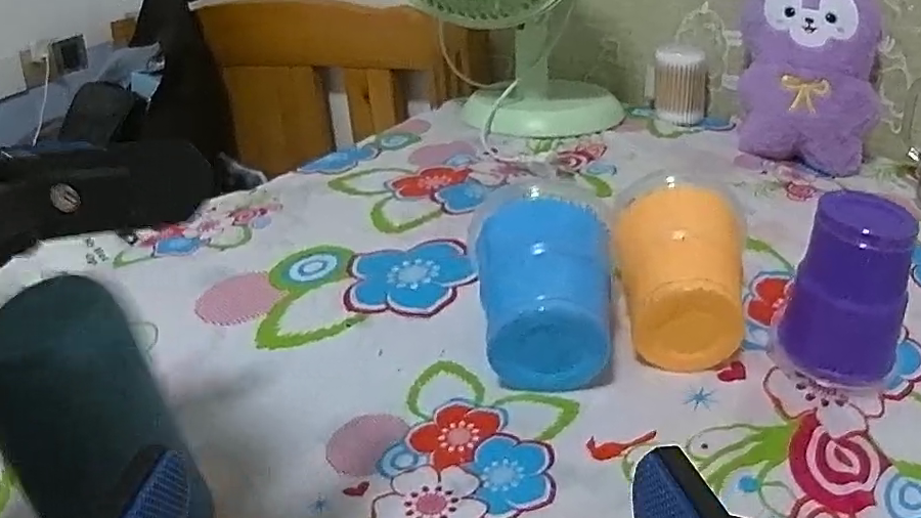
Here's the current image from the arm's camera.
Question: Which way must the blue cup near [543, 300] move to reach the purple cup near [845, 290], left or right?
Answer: Right.

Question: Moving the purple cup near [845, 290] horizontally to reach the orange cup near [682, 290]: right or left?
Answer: Left.

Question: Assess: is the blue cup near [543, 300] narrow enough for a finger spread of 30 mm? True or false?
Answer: False.

